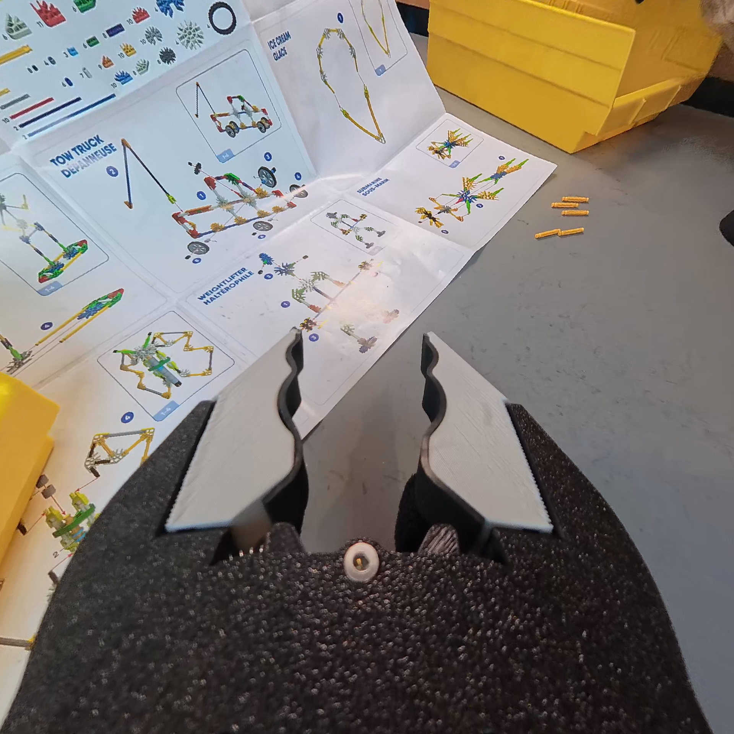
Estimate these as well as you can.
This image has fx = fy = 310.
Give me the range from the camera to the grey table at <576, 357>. 8.3 inches
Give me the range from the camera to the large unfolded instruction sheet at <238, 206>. 10.8 inches
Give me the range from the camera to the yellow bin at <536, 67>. 13.2 inches
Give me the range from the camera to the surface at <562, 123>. 13.6 inches
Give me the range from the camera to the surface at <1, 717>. 4.5 inches
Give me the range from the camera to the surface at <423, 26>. 23.2 inches
